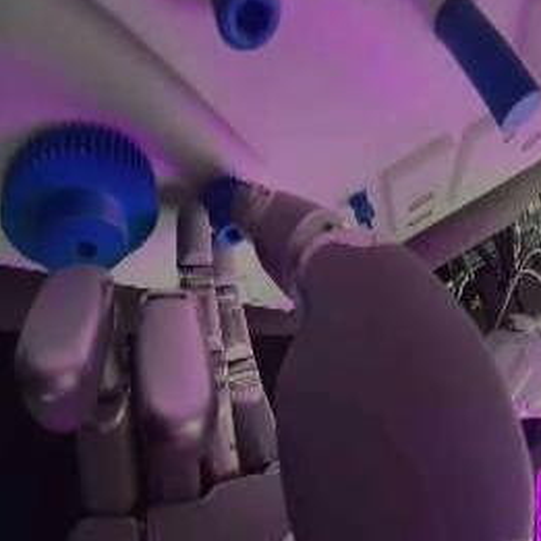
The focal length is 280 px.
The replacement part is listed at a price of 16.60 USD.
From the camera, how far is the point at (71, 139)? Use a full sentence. From the look of it, the point at (71, 139) is 7.2 centimetres from the camera.
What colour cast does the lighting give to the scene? The lighting gives the scene a purple cast.
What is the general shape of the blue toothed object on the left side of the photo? It is round, with a raised hub projecting from its centre.
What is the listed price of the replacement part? The listed price of the replacement part is 16.60 USD.
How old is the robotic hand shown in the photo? The age of the robotic hand cannot be determined from the photo.
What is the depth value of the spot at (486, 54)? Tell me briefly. The spot at (486, 54) sits 5.7 centimetres from the camera.
